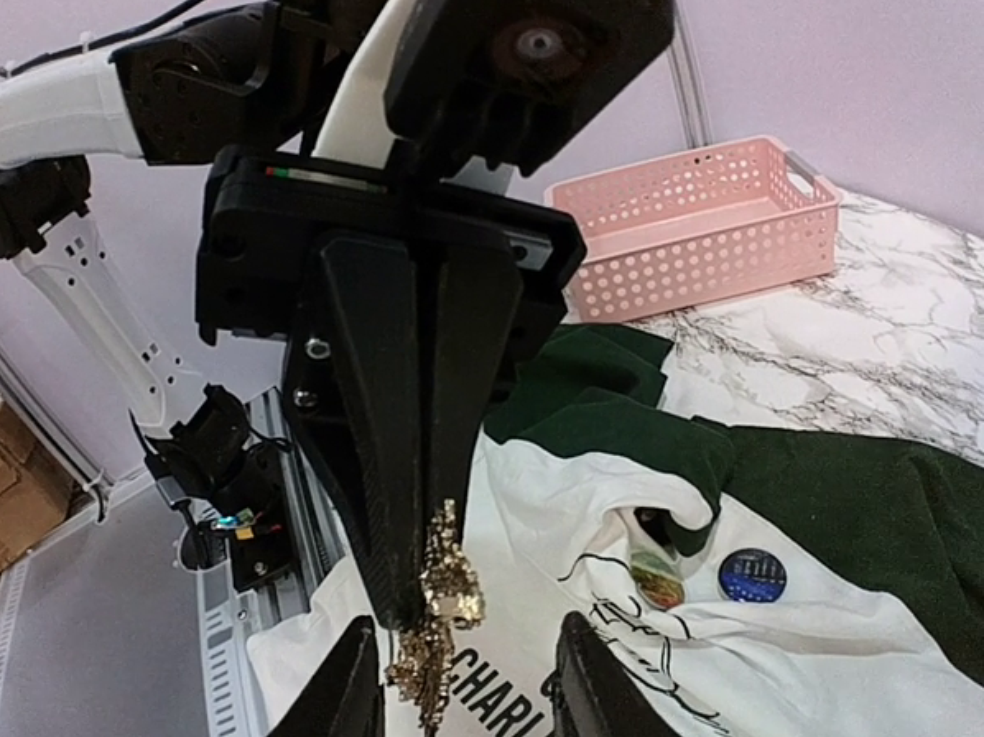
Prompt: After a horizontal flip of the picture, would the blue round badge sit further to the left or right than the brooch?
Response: left

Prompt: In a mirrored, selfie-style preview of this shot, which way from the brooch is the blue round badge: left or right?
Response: left

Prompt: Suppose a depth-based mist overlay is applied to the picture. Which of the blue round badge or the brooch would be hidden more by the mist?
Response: the blue round badge

